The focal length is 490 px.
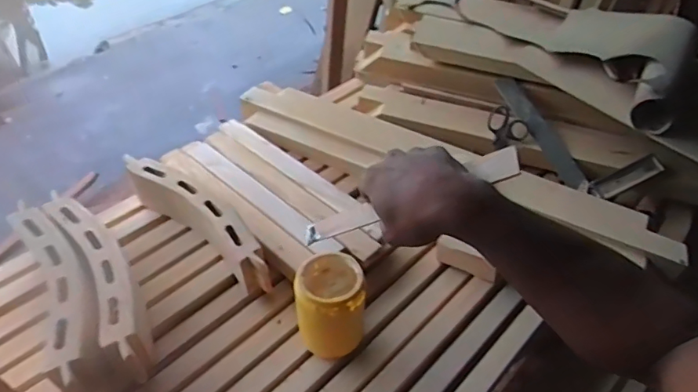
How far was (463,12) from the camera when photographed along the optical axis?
1.23 meters

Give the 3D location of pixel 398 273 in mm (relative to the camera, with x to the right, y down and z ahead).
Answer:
(87, 133, 830)

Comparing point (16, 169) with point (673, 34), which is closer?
point (673, 34)

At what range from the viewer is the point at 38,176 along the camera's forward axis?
7.844ft

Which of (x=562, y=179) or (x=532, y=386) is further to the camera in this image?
(x=562, y=179)

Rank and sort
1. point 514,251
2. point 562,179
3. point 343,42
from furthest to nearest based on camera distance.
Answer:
1. point 343,42
2. point 562,179
3. point 514,251

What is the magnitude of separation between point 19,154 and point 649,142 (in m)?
2.67

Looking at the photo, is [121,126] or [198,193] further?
[121,126]

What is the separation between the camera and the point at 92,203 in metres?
2.29

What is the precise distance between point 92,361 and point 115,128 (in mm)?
2302

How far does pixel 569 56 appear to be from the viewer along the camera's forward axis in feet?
3.37

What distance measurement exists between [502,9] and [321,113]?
53.0 cm

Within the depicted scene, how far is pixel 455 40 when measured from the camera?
3.762ft

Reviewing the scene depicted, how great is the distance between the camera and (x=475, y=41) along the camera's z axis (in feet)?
3.73

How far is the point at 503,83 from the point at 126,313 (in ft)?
2.76

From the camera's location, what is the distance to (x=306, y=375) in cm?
71.6

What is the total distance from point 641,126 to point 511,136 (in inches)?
9.08

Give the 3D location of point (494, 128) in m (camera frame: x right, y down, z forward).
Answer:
(0.302, -0.137, 1.015)

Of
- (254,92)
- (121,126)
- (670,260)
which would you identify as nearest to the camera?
(670,260)

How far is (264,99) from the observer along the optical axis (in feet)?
3.49

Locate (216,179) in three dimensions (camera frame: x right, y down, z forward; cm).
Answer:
(-23.1, -2.5, 89.6)

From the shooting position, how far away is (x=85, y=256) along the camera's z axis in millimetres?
716

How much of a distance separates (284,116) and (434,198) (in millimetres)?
682
